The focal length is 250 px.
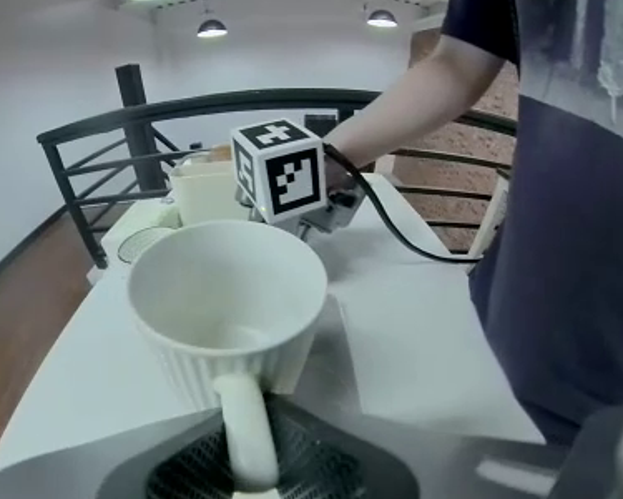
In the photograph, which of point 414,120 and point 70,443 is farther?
point 414,120

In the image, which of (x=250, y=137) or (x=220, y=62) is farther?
(x=220, y=62)

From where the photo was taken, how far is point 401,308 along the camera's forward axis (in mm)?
325

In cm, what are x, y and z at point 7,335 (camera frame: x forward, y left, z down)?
(72.1, 172.4, 47.2)

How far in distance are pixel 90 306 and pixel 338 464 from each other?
37.0 centimetres

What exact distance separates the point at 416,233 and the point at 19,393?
5.434 feet

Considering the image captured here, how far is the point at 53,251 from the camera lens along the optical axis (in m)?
1.376

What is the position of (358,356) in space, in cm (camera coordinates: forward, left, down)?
(25.8, -5.3, 11.1)

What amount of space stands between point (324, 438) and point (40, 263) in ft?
7.884

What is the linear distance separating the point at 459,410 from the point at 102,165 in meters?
1.421

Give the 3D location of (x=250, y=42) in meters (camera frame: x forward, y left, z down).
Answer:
(2.922, 0.658, -2.873)

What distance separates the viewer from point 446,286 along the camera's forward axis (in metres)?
0.369

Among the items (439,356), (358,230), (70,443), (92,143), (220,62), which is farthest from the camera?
(220,62)

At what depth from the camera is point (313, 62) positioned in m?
3.175

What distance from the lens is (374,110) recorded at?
0.916ft

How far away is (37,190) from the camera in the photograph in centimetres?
142.0

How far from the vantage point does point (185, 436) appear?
0.216 feet

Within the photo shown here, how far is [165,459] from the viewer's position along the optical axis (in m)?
0.050

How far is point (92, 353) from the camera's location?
7.94 inches

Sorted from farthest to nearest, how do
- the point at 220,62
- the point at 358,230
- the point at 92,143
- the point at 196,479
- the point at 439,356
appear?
the point at 220,62 → the point at 92,143 → the point at 358,230 → the point at 439,356 → the point at 196,479

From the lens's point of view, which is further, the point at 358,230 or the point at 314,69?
the point at 314,69

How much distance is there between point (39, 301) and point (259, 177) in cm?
186.3

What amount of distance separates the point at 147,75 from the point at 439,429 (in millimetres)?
4431
